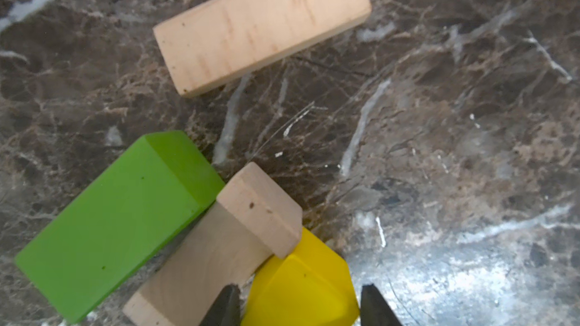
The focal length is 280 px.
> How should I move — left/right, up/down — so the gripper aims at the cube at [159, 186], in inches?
1.7 to the left, then 1.4 up
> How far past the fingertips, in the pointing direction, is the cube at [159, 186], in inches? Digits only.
0.4
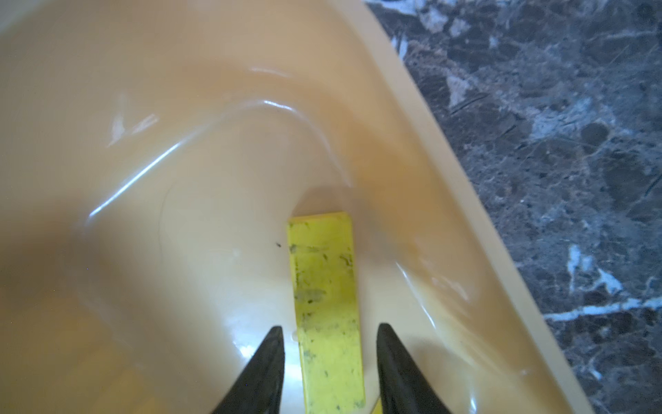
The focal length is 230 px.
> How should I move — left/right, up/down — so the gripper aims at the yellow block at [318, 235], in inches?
0.2 to the left, then 1.2 up
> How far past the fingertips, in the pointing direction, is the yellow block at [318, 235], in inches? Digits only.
1.0
